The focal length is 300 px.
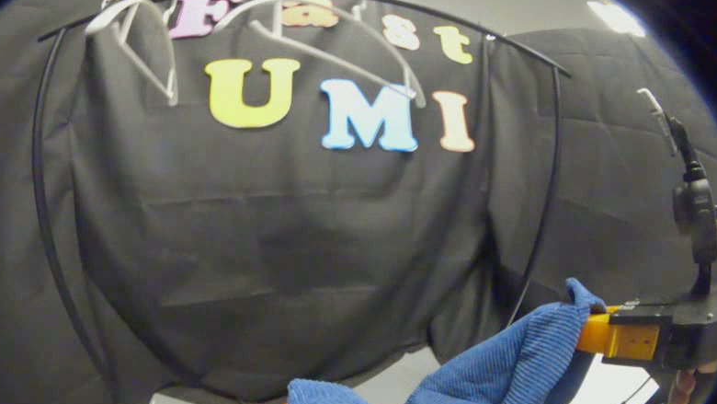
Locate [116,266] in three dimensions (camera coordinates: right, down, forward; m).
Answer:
(-0.776, 0.201, 0.686)

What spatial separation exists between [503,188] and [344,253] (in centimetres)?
78.4

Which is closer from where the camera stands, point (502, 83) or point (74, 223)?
point (74, 223)

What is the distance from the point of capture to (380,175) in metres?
1.08

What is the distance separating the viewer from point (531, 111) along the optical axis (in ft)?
3.59

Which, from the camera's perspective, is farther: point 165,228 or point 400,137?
point 400,137

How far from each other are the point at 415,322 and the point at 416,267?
1.120ft

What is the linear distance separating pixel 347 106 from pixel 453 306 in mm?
1188

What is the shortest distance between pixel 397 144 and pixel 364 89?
272mm

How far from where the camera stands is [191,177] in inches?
32.23

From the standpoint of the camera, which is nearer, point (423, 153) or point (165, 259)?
point (165, 259)

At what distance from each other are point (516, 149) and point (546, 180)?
0.722ft

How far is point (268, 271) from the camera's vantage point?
0.93m

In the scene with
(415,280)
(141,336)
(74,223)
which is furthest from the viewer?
(415,280)

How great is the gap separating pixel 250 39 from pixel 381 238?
3.249 feet

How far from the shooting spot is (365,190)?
1062 mm

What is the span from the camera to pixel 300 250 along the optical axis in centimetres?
97.1

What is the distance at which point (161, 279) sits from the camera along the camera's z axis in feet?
2.52

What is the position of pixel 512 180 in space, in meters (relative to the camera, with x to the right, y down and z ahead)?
(0.683, -0.134, 1.174)

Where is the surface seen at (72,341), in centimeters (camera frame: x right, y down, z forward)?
(-84.6, 43.0, 45.2)

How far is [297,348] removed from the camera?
0.96 meters

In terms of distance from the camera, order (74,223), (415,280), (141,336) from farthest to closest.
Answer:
(415,280) → (141,336) → (74,223)

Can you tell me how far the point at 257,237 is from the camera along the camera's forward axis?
3.017ft
